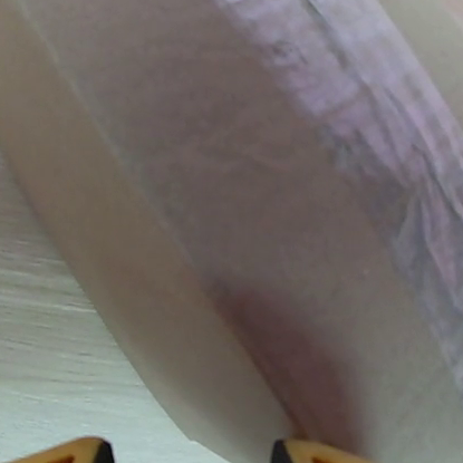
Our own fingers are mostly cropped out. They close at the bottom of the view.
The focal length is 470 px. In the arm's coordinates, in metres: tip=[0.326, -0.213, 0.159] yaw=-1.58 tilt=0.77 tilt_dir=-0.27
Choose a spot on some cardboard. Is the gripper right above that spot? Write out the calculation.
Cardboard: pixel (317, 256)
Where the gripper would land: (119, 391)
Error right in the image ≈ 0.016 m
Error up in the image ≈ 0.039 m
Image right, in the arm's axes = (cos(yaw), sin(yaw)) = (cos(-1.58), sin(-1.58)) = (-0.009, -1.000)
Image up, in the arm's axes = (-sin(yaw), cos(yaw)) = (1.000, -0.009)
Move = error right × image right + error up × image up = 0.016 × (-0.009, -1.000) + 0.039 × (1.000, -0.009) = (0.039, -0.016) m
Goal = tip + move = (0.326, -0.213) + (0.039, -0.016) = (0.365, -0.229) m
Distance to move = √(0.039² + (-0.016)²) = 0.042 m
Lined up (within 0.02 m)? 0.042 ≥ 0.02, so no
